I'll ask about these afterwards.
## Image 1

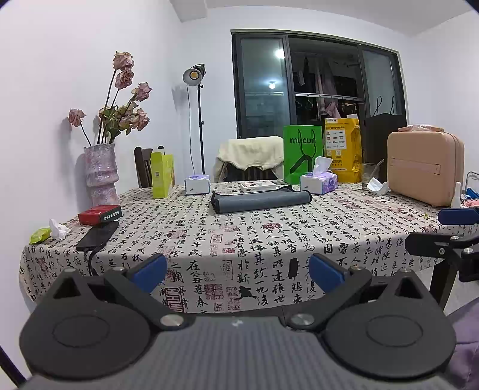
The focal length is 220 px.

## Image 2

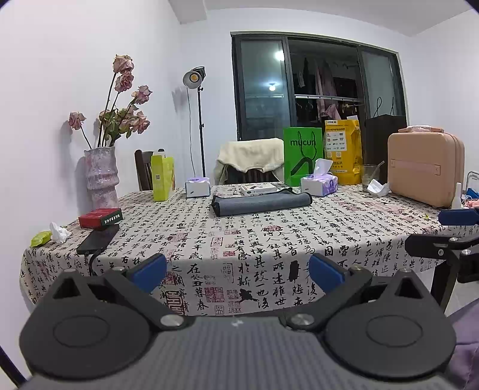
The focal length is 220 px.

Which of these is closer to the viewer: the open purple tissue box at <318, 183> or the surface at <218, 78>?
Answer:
It's the open purple tissue box at <318, 183>.
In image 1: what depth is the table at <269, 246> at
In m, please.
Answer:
Roughly 0.41 meters from the viewpoint.
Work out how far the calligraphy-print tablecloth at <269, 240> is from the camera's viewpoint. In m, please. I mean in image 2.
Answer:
Roughly 0.44 meters from the viewpoint.
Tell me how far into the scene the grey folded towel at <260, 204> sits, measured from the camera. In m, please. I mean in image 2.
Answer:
0.64 meters, roughly.
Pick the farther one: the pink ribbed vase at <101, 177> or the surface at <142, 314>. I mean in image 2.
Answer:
The farther one is the pink ribbed vase at <101, 177>.
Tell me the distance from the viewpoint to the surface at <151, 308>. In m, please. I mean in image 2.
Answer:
Estimated at 0.06 meters.
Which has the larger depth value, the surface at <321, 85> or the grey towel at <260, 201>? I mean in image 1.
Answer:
The surface at <321, 85> is further.
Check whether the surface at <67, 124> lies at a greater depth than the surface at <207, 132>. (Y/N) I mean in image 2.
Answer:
N.
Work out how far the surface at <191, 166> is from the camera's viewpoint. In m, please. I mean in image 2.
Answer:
About 2.22 meters.
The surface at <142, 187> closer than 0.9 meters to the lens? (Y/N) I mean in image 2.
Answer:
N.
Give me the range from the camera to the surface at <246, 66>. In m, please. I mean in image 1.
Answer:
The camera is 2.32 meters from the surface at <246, 66>.
